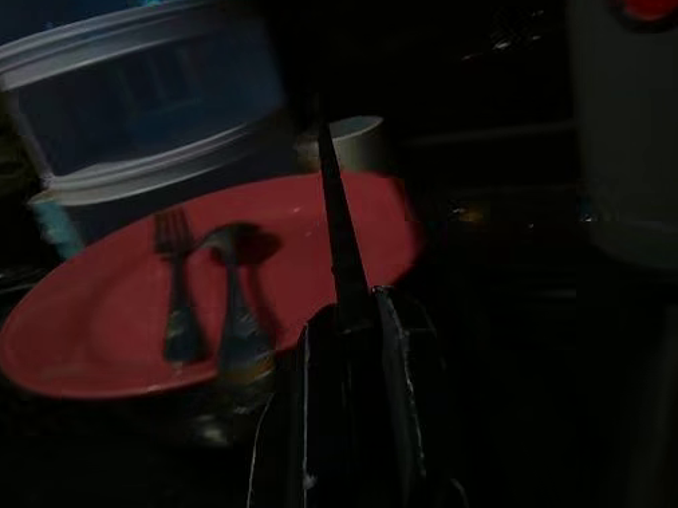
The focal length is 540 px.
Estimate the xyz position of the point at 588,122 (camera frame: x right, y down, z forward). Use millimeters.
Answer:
(148, -78, 324)

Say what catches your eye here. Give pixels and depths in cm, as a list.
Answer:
- dark chopstick (339, 231): 13.9 cm

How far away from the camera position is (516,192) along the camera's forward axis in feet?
1.616

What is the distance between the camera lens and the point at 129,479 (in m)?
0.260

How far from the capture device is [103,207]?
452 millimetres

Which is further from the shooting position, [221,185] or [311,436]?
[221,185]

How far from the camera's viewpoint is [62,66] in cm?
40.6

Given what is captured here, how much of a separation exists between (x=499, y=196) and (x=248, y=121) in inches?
9.33

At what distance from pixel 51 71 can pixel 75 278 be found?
0.645 feet

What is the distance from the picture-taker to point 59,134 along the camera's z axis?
0.449m

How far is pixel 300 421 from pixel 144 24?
40.0 centimetres

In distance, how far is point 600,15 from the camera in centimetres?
28.0

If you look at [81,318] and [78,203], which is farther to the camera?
[78,203]

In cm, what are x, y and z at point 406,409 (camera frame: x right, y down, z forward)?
(0.9, 2.1, 7.4)

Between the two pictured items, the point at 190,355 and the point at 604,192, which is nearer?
the point at 190,355

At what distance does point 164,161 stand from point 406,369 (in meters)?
0.389

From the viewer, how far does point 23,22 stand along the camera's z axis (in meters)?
0.431

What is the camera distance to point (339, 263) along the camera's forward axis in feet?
0.403
